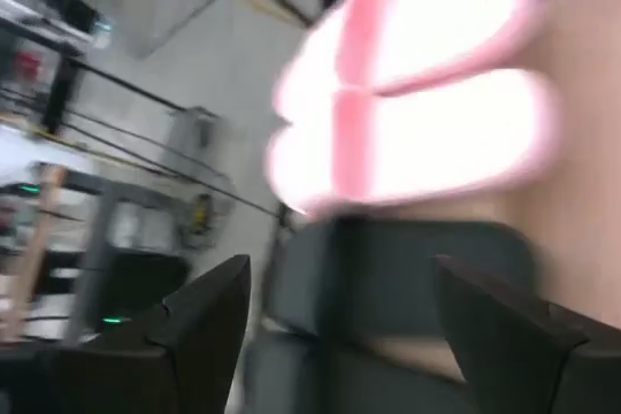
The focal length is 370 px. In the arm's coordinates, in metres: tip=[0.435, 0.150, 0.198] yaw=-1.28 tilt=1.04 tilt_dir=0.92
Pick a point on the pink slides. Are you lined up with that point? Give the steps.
Pink slides: at (411, 115)
Spot straight below the gripper: (504, 317)
Offset right in the image ~ -0.032 m
Offset up in the image ~ 0.142 m
Image right, in the arm's axes = (cos(yaw), sin(yaw)) = (cos(-1.28), sin(-1.28)) = (0.287, -0.958)
Image up, in the arm's axes = (-sin(yaw), cos(yaw)) = (0.958, 0.287)
Move = offset right * image right + offset up * image up = -0.032 * (0.287, -0.958) + 0.142 * (0.958, 0.287) = (0.127, 0.071) m
New position = tip + move = (0.435, 0.150) + (0.127, 0.071) = (0.562, 0.221) m
Length of the move = sqrt(0.127**2 + 0.071**2) = 0.145 m
Lined up (within 0.02 m)? 0.145 >= 0.02, so no
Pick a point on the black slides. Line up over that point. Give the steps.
Black slides: at (400, 276)
Spot straight below the gripper: (504, 317)
Offset right in the image ~ -0.058 m
Offset up in the image ~ 0.032 m
Image right, in the arm's axes = (cos(yaw), sin(yaw)) = (cos(-1.28), sin(-1.28)) = (0.287, -0.958)
Image up, in the arm's axes = (-sin(yaw), cos(yaw)) = (0.958, 0.287)
Move = offset right * image right + offset up * image up = -0.058 * (0.287, -0.958) + 0.032 * (0.958, 0.287) = (0.014, 0.065) m
New position = tip + move = (0.435, 0.150) + (0.014, 0.065) = (0.449, 0.215) m
Length of the move = sqrt(0.014**2 + 0.065**2) = 0.066 m
Lined up before moving (within 0.02 m)? 0.066 >= 0.02, so no
